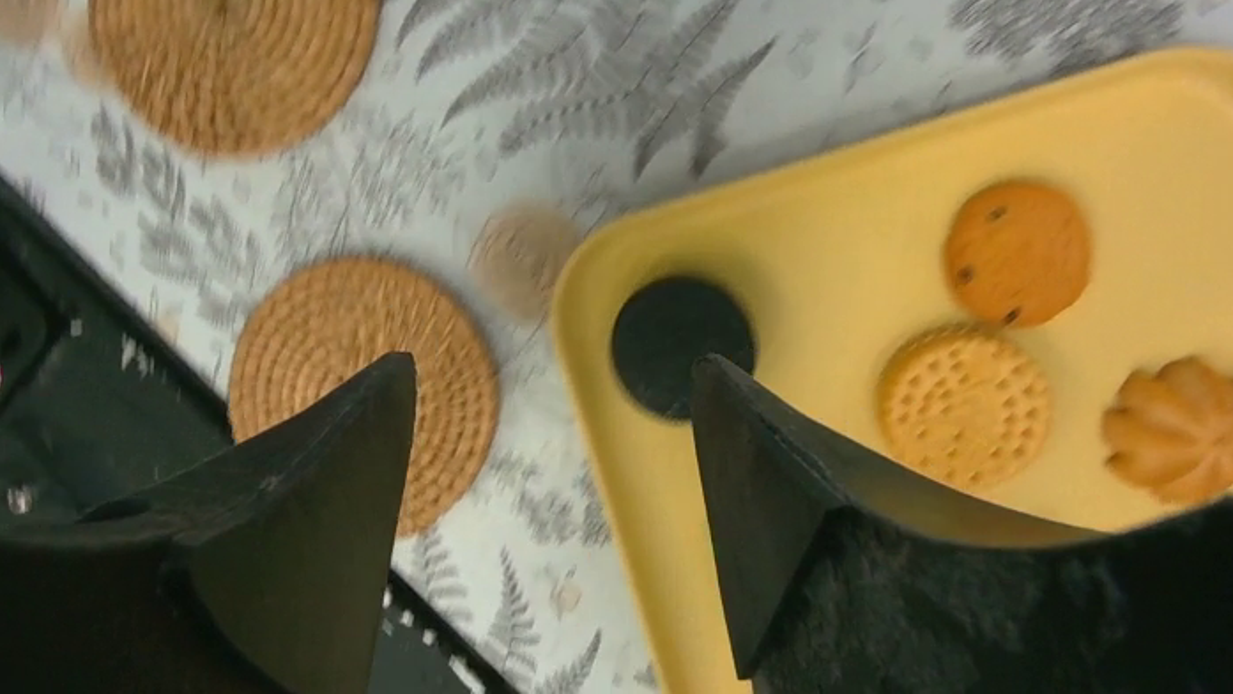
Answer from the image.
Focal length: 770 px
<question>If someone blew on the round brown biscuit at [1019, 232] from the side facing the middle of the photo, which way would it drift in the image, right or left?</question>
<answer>right</answer>
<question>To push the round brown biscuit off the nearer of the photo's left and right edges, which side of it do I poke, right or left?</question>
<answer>left</answer>
